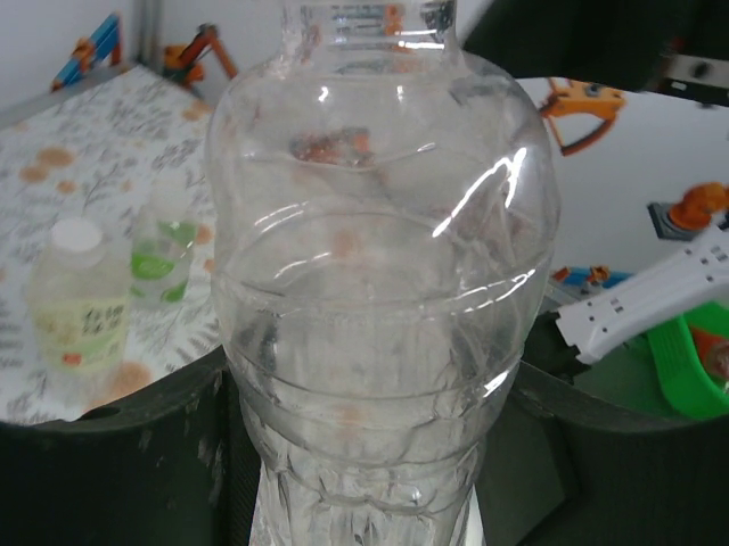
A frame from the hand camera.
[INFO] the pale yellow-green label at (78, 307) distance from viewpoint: 0.302 m
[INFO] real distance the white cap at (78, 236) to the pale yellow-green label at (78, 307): 0.056 m
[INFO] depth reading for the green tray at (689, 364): 0.710 m
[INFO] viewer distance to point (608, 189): 0.715 m
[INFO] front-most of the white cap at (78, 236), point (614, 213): the white cap at (78, 236)
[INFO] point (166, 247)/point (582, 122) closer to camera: point (166, 247)
